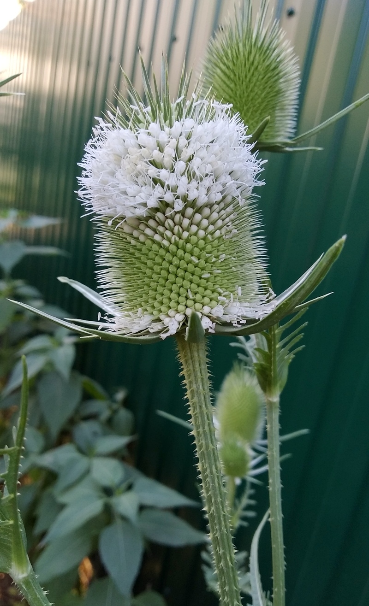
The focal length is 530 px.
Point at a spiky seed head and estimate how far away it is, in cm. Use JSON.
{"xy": [173, 212], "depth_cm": 16.4}
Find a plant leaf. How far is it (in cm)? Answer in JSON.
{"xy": [90, 331], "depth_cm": 15.0}
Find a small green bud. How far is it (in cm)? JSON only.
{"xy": [240, 406], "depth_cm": 26.9}
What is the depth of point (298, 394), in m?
0.350
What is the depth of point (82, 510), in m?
0.336
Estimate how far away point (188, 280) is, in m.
0.170
